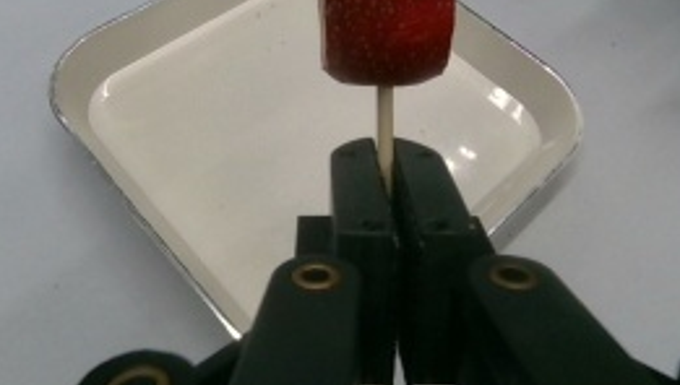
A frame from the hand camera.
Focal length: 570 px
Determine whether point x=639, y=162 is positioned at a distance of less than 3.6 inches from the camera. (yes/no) no
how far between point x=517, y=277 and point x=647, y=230 6.2 inches
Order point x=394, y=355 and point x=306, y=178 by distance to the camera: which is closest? point x=394, y=355
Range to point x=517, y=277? 2.9 inches
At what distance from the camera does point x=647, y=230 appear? 8.1 inches
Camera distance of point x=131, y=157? 7.8 inches
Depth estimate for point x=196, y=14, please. 8.9 inches
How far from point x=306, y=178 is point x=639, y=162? 5.1 inches
